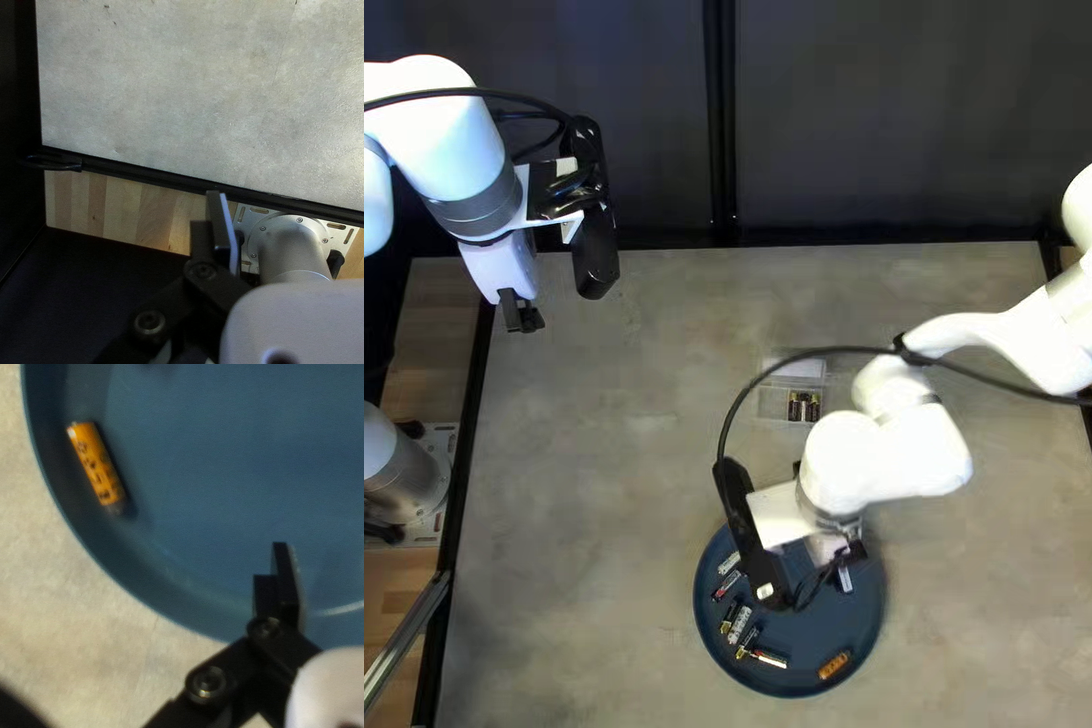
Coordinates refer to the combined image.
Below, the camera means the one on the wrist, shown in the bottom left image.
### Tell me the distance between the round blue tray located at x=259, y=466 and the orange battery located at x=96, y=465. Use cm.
8.4 cm

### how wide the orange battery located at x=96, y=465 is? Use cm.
1.4 cm

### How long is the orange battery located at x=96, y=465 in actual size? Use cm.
5.2 cm

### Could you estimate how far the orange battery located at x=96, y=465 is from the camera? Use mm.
208 mm

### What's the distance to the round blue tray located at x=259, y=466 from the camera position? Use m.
0.213 m

